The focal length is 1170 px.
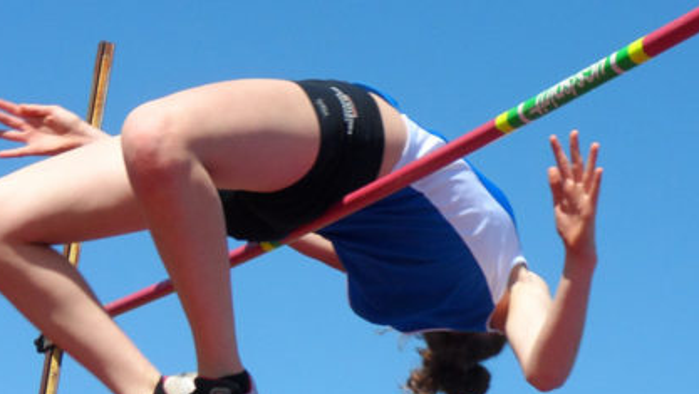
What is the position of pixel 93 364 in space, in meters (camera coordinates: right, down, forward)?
(-0.56, 0.36, 2.52)

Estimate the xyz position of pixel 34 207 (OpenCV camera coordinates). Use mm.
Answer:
(-676, 22, 2499)

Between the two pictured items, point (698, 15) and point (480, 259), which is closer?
point (698, 15)

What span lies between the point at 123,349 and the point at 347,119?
0.72 metres

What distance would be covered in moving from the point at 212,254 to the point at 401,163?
653mm

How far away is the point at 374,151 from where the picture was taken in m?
2.77

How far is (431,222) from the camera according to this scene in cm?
302

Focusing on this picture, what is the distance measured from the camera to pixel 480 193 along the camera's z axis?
3138 mm

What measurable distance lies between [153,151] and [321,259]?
1.34 meters

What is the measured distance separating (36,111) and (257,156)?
1053 mm

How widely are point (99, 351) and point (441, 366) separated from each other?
1.25 meters

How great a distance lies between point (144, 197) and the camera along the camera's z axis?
2.37 metres

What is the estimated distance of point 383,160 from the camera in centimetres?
282

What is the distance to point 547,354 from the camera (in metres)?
2.78

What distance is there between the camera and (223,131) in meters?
2.40

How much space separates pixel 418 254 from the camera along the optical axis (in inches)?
121

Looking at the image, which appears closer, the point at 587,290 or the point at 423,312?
the point at 587,290

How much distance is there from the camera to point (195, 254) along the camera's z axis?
2418 millimetres

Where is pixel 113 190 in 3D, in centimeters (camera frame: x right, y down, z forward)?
(-52, -1, 255)

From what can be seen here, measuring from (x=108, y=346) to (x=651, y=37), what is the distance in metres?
1.35
